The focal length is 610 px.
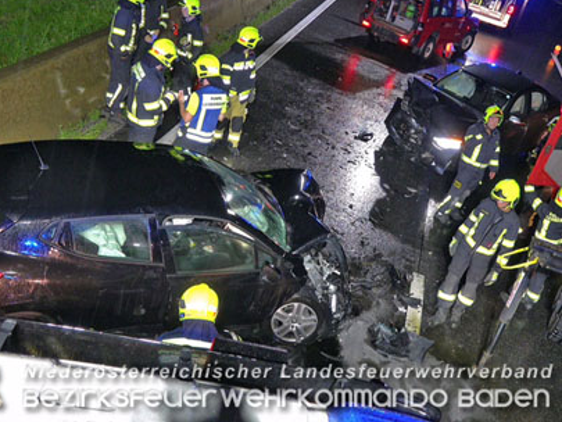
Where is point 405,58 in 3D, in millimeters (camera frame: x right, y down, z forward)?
(3258, -3967, 15718)

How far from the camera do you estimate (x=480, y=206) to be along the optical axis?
650 cm

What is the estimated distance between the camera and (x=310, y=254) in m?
6.17

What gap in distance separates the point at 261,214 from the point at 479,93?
5807 millimetres

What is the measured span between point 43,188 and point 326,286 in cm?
270

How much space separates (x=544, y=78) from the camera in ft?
55.8

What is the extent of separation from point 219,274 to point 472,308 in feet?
11.0

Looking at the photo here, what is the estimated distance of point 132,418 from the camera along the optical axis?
3.37 metres

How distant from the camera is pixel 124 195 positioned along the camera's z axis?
17.3 ft

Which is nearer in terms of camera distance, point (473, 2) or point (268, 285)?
point (268, 285)

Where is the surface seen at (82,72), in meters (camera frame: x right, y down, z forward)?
(-2.77, -1.95, 8.87)

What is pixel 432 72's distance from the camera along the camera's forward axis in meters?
11.1

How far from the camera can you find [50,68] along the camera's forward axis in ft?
26.6

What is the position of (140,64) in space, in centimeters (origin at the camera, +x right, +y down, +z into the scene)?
(-164, -172, 735)

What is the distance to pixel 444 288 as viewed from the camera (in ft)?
22.4

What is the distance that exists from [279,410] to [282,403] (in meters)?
0.06

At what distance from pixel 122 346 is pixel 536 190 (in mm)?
6877

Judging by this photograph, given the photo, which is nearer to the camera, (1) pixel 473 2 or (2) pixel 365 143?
(2) pixel 365 143

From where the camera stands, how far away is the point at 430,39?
15.8 metres

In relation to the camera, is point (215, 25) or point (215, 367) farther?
point (215, 25)

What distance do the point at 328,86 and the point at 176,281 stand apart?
26.8 feet

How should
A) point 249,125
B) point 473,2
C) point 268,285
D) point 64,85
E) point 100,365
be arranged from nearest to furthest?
1. point 100,365
2. point 268,285
3. point 64,85
4. point 249,125
5. point 473,2

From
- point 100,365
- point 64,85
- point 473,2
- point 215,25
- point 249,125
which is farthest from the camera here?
point 473,2
